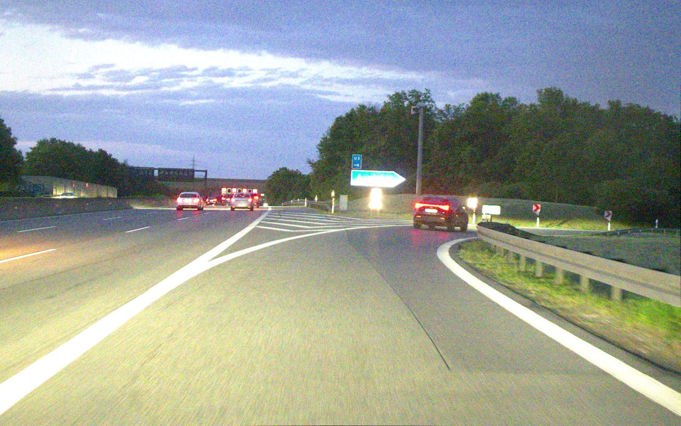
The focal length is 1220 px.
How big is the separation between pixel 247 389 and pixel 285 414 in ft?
3.28

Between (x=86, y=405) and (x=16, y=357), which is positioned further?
(x=16, y=357)

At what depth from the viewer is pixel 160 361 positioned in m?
10.4

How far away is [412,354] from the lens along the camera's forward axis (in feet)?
36.4

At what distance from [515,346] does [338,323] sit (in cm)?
232

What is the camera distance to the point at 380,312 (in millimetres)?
14775

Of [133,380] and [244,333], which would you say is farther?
[244,333]

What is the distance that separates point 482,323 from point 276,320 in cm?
236

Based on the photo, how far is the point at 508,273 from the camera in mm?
23283

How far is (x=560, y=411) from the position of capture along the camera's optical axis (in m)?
8.34

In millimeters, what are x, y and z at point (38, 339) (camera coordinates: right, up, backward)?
(-2936, -1271, -11920)

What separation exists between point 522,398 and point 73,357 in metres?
4.04

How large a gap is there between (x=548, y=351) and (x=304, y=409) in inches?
157

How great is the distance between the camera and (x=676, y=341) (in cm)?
1240

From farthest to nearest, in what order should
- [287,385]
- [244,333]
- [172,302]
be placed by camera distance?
[172,302] → [244,333] → [287,385]

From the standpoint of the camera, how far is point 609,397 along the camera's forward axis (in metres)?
9.06

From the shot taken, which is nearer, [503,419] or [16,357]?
[503,419]

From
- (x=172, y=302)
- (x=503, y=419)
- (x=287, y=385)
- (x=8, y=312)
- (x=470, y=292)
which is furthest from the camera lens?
(x=470, y=292)

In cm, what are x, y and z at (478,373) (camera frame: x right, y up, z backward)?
(116, -135, -1007)

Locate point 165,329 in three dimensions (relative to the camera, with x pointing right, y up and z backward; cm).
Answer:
(-180, -125, -1265)

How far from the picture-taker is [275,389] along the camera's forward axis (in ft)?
29.6

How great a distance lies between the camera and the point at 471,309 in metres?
15.4

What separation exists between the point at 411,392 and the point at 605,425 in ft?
5.45
